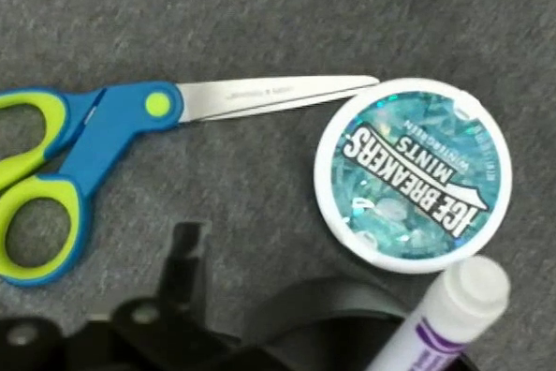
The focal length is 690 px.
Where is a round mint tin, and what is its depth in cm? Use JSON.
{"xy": [411, 161], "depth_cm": 27.3}
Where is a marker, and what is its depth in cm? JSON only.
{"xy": [465, 299], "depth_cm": 14.8}
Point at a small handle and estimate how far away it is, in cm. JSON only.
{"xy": [12, 168], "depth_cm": 28.6}
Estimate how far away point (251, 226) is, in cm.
29.3
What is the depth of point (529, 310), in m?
0.289
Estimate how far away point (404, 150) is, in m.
0.273
